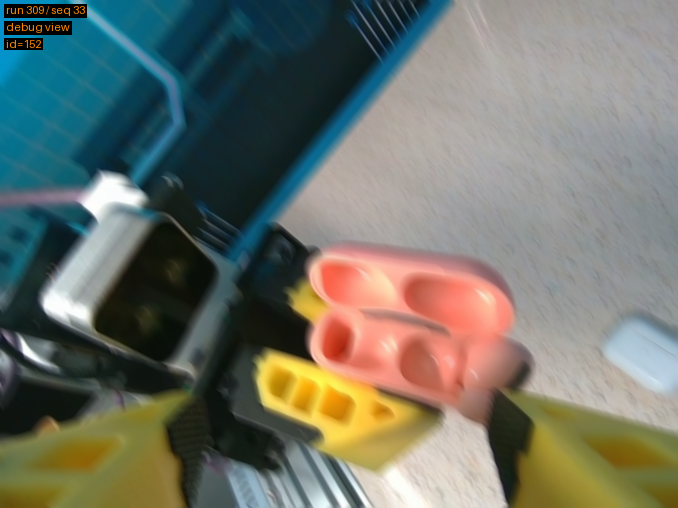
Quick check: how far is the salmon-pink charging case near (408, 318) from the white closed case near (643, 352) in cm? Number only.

30.3

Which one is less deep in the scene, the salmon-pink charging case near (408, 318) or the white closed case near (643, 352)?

salmon-pink charging case

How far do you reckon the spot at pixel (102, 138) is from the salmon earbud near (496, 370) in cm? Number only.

68.6

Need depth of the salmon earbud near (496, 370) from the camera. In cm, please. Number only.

10.7

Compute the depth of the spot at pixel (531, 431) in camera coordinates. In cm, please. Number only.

7.3

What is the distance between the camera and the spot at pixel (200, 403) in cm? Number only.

9.2

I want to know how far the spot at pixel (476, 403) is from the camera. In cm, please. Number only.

10.7

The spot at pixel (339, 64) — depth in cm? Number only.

75.8

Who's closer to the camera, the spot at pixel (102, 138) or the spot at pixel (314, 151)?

spot at pixel (102, 138)

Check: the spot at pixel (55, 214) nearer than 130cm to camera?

yes

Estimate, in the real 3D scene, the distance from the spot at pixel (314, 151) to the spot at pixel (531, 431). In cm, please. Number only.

74.5

